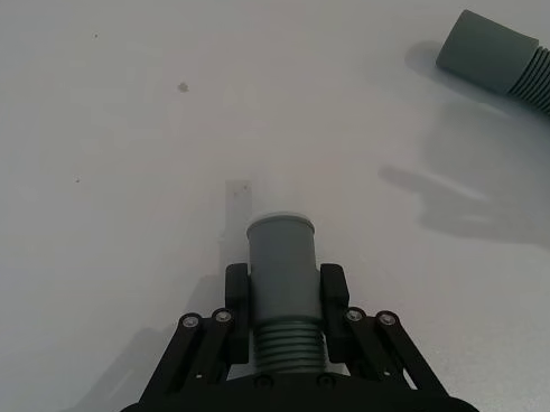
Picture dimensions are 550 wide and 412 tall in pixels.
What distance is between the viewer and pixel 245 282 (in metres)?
0.161

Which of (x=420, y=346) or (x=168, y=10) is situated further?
(x=168, y=10)

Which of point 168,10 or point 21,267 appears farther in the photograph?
point 168,10

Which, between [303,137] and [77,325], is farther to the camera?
[303,137]

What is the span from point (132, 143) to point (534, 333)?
0.196m

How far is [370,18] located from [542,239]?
0.529 feet

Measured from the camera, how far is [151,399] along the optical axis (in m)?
0.110

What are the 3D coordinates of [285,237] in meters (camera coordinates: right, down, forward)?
(0.004, 0.012, 0.168)

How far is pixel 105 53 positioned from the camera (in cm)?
23.9

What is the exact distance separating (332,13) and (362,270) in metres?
0.166

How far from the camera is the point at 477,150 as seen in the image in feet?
0.753

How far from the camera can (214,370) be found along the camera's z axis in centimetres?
13.4

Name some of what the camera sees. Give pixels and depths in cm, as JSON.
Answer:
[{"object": "wider grey cuff", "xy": [488, 54], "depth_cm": 22.3}]

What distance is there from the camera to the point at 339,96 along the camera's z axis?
24.3 centimetres

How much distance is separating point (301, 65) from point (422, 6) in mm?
94

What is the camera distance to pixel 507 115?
9.51 inches

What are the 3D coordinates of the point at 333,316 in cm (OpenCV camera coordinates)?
(2.0, 3.9, 15.3)

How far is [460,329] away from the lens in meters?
0.179
